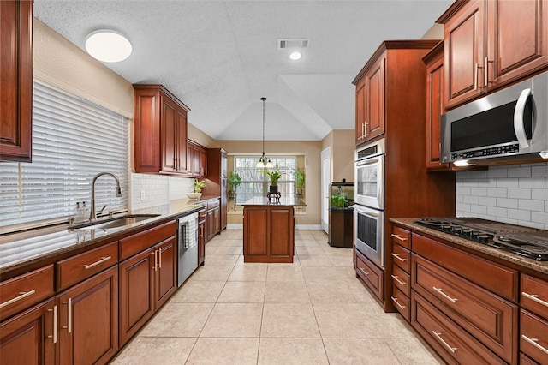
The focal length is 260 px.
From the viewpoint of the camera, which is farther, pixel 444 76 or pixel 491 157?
pixel 444 76

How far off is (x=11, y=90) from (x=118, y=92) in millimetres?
1740

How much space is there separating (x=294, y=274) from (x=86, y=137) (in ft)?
9.79

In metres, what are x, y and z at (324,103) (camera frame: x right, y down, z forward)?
(0.97, -1.54, 5.09)

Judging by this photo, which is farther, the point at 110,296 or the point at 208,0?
the point at 208,0

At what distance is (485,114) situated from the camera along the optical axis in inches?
70.1

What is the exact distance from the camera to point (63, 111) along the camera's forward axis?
7.64ft

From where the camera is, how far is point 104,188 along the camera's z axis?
2893 mm

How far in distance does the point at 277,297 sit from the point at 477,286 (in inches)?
77.4

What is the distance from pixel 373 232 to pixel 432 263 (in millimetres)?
901

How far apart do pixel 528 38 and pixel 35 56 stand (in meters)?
3.26

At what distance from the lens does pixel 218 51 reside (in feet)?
11.5

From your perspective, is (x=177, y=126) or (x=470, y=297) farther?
(x=177, y=126)

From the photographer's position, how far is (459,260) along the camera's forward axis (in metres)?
1.64

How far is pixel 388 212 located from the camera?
2596 millimetres

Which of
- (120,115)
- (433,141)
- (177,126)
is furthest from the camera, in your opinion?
(177,126)

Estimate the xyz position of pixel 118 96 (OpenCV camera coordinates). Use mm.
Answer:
(-1776, -984, 2992)

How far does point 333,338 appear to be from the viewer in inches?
86.1

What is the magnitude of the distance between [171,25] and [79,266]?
2.41m

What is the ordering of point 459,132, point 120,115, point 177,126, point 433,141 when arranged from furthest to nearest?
point 177,126 → point 120,115 → point 433,141 → point 459,132

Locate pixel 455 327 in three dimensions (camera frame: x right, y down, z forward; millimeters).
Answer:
(1154, 925, 1668)

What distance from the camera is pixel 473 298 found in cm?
152

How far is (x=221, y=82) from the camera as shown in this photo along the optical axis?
444 cm
